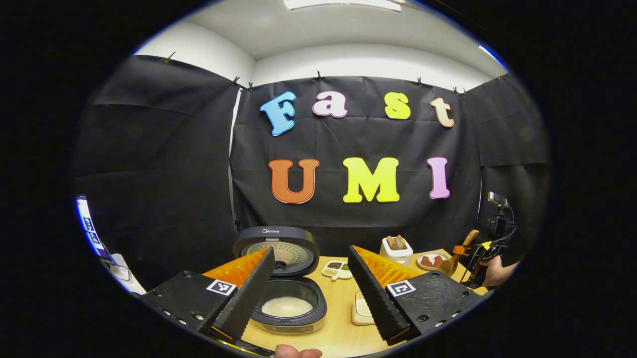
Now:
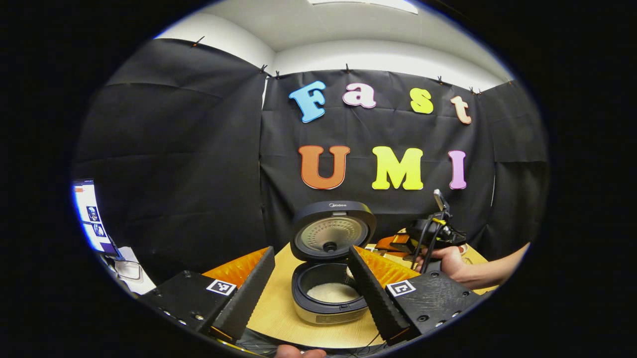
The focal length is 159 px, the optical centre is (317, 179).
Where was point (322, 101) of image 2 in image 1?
[292, 113]
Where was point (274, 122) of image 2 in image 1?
[246, 136]
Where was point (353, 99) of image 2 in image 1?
[323, 109]
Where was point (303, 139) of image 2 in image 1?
[273, 153]
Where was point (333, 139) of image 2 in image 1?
[302, 152]
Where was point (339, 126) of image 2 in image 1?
[309, 138]
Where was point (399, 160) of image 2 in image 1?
[372, 171]
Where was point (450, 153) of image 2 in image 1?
[429, 160]
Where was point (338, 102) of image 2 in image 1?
[308, 112]
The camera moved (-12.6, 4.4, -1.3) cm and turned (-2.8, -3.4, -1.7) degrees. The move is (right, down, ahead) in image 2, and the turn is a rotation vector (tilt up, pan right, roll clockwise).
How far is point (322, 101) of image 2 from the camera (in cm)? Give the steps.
Same point in image 1: (292, 113)
Lens distortion: too large to triangulate
Depth by eye ≈ 93.6 cm
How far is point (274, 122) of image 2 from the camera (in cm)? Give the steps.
Same point in image 1: (246, 136)
Lens distortion: too large to triangulate
Depth by eye ≈ 97.7 cm
